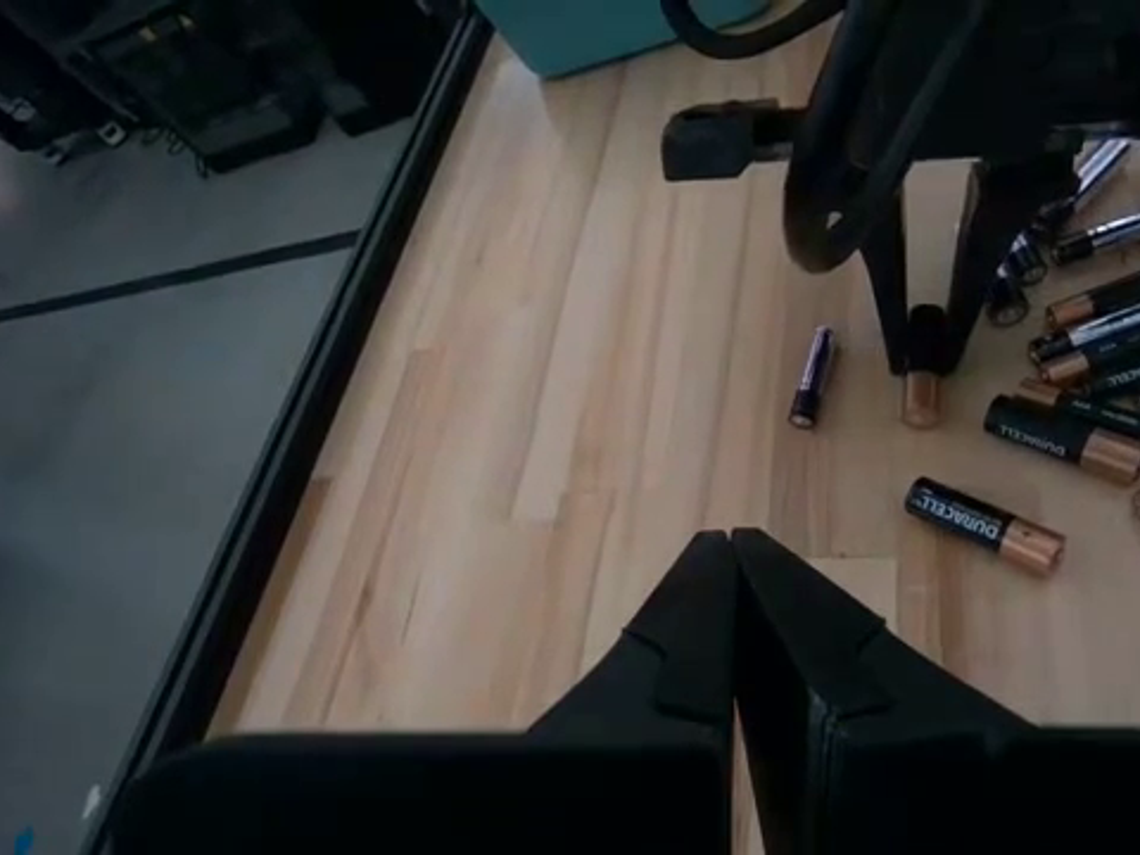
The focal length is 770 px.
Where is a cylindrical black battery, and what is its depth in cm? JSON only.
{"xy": [822, 345], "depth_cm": 30.8}
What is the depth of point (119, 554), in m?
1.802
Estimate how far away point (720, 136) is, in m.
0.248
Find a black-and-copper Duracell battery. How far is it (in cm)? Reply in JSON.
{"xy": [955, 511], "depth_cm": 24.8}
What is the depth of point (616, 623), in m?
0.288
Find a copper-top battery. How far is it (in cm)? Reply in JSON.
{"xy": [1060, 438], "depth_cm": 24.8}
